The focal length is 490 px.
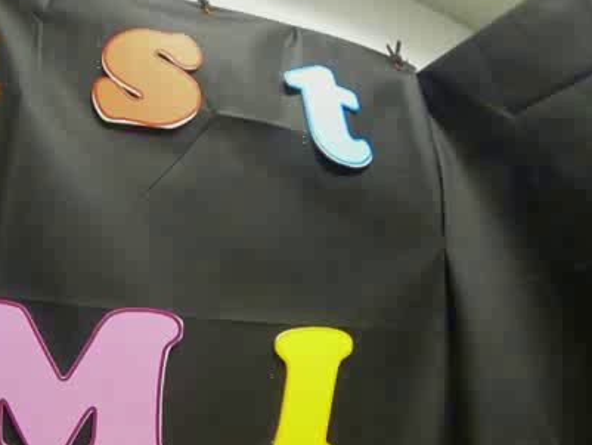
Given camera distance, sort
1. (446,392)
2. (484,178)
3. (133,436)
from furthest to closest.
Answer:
(484,178)
(446,392)
(133,436)

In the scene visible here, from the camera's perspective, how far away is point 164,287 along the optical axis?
2.498 ft

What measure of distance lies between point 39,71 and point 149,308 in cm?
57.8

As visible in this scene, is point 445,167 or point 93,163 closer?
point 93,163

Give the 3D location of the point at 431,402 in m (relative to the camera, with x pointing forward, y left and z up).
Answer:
(0.972, -0.337, -0.427)

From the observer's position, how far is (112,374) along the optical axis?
0.668 m

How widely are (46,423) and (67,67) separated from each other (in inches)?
30.51

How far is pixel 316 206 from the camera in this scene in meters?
0.993

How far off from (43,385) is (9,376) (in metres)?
0.057

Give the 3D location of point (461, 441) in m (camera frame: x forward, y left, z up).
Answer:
(0.990, -0.451, -0.549)

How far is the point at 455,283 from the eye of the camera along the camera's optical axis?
1103 mm

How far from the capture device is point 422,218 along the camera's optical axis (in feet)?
3.788

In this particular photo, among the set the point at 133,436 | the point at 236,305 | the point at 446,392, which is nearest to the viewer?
the point at 133,436

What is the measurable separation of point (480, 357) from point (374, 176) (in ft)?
1.749

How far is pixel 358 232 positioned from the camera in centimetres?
102.3

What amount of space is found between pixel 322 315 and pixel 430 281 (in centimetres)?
32.8

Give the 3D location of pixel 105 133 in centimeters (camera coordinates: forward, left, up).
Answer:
(82.7, 34.7, 19.6)

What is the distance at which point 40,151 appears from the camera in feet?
2.428

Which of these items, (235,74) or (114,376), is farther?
(235,74)

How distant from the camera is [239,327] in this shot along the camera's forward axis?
0.802 m

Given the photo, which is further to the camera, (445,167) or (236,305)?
(445,167)

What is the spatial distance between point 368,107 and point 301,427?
88.8 cm

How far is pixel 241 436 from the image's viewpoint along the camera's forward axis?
0.739m
